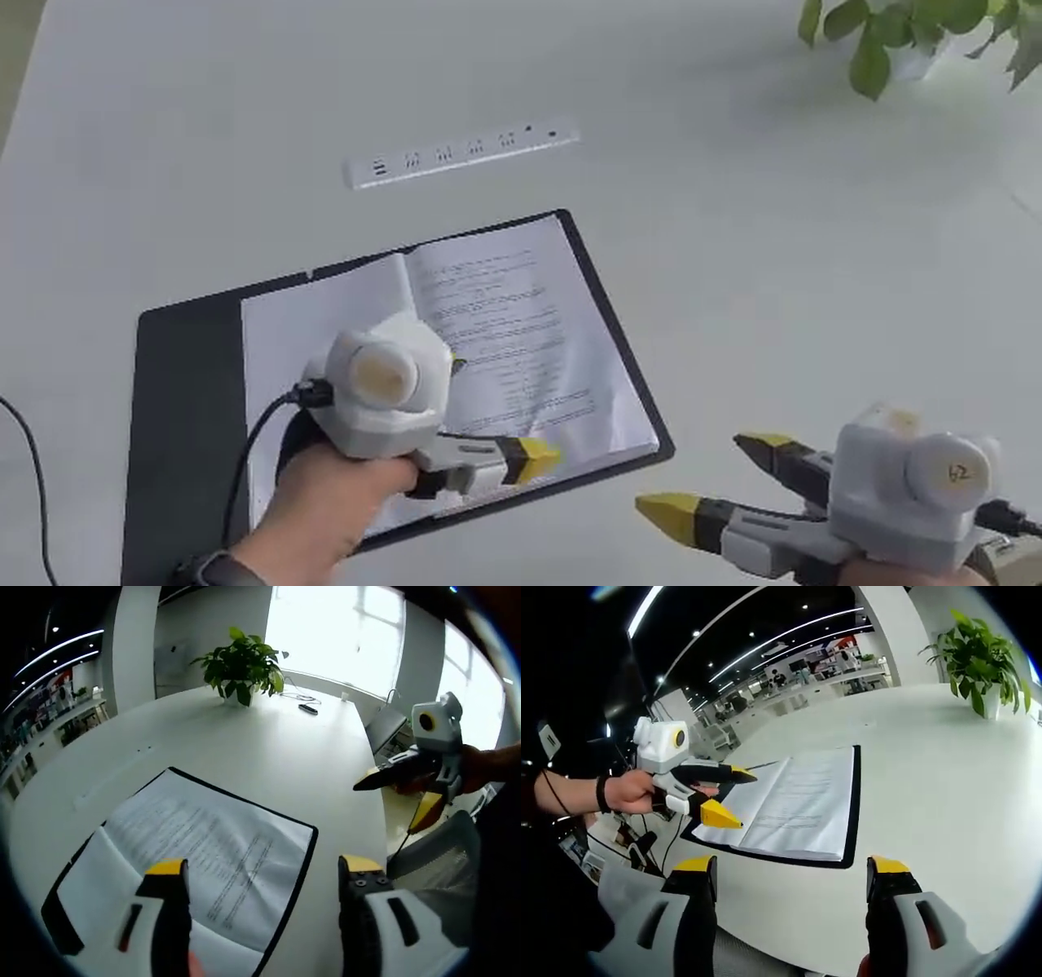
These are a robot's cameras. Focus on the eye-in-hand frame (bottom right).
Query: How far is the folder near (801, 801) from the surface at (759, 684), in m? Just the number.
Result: 5.645
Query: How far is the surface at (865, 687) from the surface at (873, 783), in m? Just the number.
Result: 4.352
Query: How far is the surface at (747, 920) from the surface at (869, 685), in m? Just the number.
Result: 4.577
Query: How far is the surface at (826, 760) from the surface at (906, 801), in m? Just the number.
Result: 0.219
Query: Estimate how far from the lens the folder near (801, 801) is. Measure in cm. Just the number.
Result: 31.6
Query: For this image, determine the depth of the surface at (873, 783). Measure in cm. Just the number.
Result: 28.1
